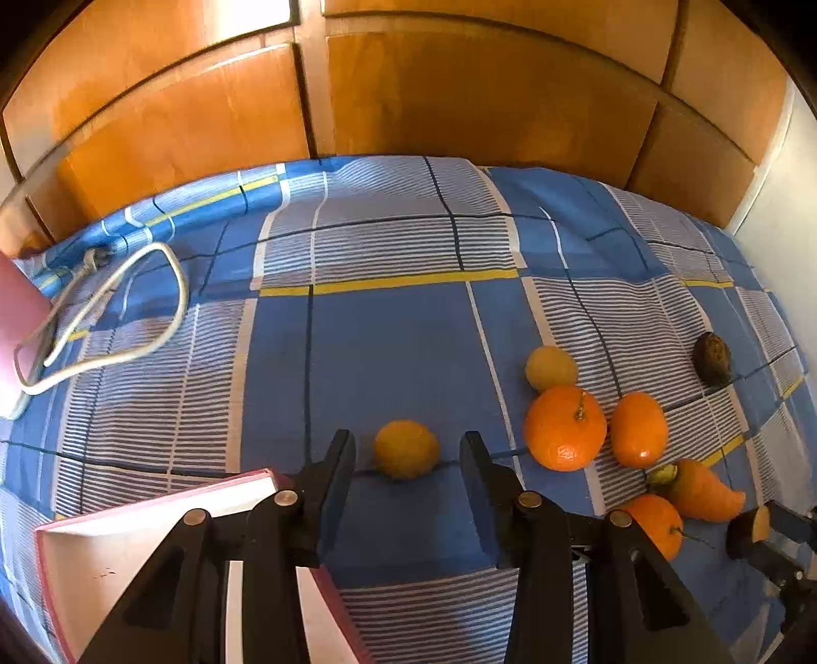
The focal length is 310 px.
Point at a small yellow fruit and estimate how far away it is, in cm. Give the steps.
Location: (407, 450)
Edge pixels: (374, 449), (439, 449)
Span in the image = 439 - 374 = 65 px
Real span ≈ 2.7 cm
Depth = focal length * real span / span in the image = 310 * 2.7 / 65 = 12.9 cm
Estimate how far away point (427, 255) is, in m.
0.193
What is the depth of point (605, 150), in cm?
25.5
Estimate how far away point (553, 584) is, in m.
0.046
